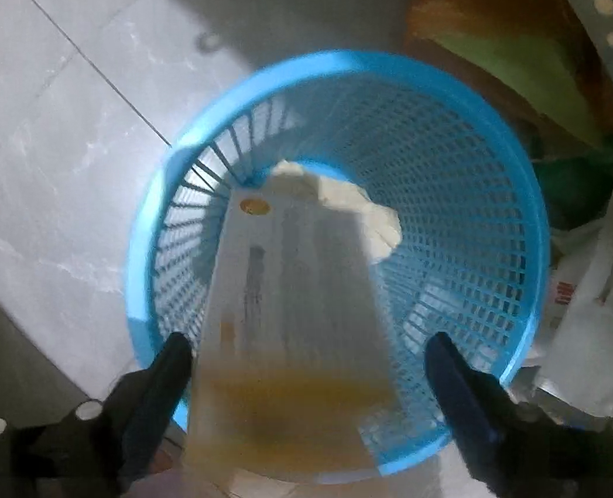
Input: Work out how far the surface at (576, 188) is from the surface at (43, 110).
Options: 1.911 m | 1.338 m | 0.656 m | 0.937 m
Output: 0.656 m
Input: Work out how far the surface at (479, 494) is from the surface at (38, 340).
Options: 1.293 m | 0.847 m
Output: 0.847 m
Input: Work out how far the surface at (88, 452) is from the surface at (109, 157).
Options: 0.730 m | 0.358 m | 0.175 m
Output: 0.358 m
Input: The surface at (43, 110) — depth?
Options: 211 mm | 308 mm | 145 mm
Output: 308 mm
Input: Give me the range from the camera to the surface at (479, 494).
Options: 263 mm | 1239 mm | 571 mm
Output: 571 mm
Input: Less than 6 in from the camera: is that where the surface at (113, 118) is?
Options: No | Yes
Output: No
